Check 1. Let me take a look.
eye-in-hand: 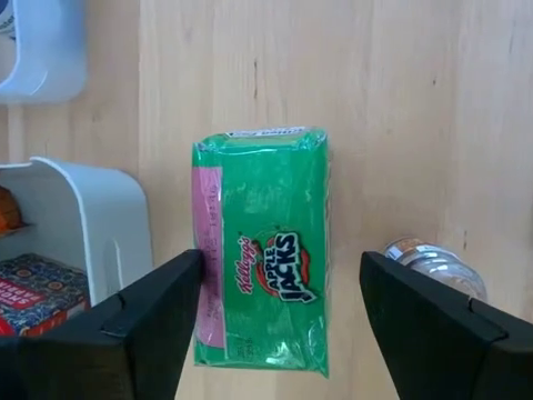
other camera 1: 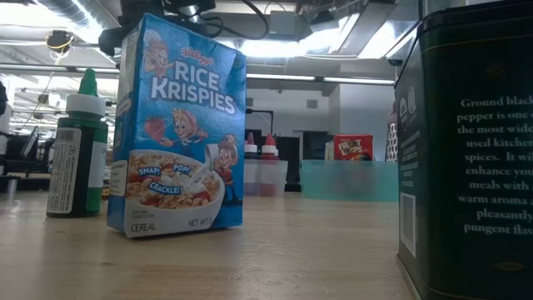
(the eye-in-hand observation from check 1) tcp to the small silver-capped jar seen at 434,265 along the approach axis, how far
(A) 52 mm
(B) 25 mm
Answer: A
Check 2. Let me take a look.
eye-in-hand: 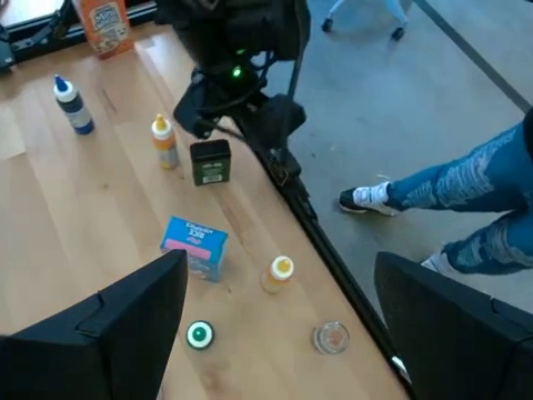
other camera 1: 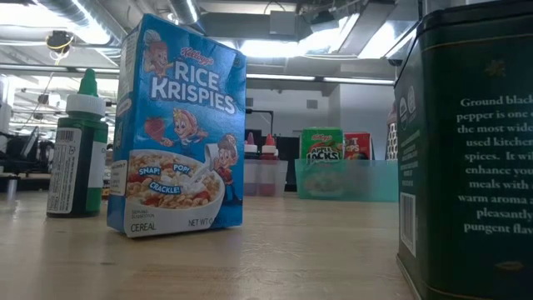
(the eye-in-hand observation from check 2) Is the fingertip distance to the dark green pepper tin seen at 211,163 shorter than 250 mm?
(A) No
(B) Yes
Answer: A
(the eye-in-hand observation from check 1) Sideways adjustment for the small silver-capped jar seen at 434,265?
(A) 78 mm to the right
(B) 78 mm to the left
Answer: A
